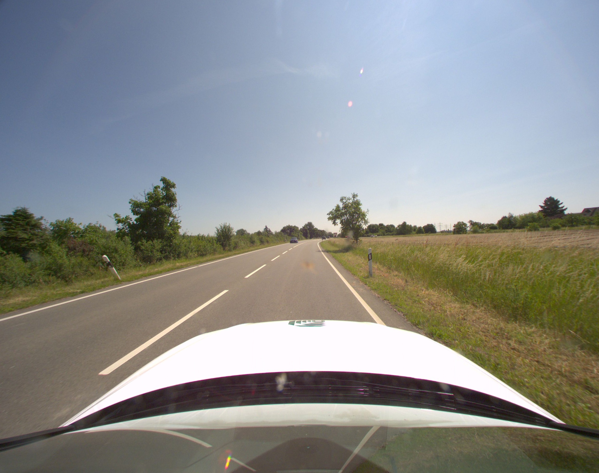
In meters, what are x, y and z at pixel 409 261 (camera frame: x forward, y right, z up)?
(9.04, 4.27, -1.06)

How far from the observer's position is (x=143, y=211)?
15805mm

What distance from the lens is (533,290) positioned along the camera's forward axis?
13.9ft

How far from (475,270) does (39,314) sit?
946 cm

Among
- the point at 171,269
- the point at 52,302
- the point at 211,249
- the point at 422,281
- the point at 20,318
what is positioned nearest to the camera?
the point at 20,318

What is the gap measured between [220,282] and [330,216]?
1784 centimetres

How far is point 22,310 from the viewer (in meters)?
4.82

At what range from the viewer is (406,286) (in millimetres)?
6510

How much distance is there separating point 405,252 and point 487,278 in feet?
17.6

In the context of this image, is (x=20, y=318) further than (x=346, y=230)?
No

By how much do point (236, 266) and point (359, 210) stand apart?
52.2ft

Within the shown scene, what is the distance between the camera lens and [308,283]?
287 inches

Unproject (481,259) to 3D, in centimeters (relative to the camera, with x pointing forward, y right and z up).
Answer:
(710, 562, -76)

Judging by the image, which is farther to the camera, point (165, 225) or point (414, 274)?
point (165, 225)

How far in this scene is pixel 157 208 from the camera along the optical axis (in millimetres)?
16584

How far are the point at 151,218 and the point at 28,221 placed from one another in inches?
1488

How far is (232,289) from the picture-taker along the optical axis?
6.60 m

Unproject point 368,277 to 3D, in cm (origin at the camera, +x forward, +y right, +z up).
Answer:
(793, 230, -149)

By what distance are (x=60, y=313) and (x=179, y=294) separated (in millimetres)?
2202

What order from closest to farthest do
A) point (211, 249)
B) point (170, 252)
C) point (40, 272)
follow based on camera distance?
point (40, 272), point (170, 252), point (211, 249)

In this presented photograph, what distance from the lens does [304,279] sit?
7.94 metres

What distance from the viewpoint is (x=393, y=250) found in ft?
41.8
